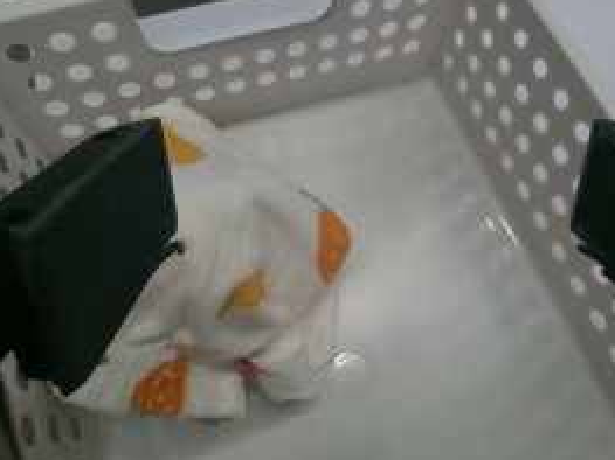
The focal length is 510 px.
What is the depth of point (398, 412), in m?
0.200
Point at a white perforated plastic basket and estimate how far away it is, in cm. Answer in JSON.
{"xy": [417, 101], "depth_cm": 26.4}
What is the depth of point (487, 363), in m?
0.210
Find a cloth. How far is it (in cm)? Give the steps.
Position in the image: (232, 318)
Edges: (187, 417), (257, 160)
Apparent span = √((257 − 187)² + (417 − 160)²) = 266 px
Physical span ≈ 8.7 cm
Depth = focal length × physical span / apparent span = 510 × 8.7 / 266 = 16.7 cm
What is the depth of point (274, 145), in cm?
24.7
